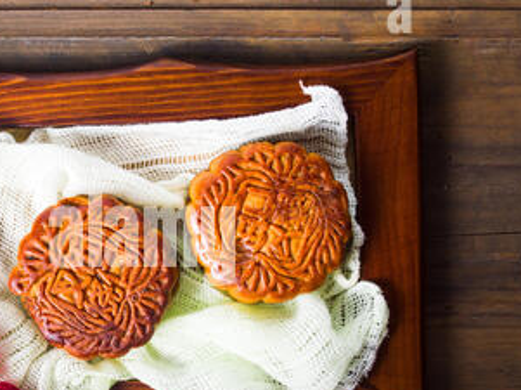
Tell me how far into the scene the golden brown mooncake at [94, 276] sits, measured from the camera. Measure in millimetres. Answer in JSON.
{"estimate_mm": 392}
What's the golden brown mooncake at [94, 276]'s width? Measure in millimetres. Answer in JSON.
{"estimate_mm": 73}
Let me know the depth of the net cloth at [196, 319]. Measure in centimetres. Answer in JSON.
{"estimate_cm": 41.2}
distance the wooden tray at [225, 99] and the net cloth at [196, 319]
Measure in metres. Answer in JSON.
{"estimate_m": 0.106}
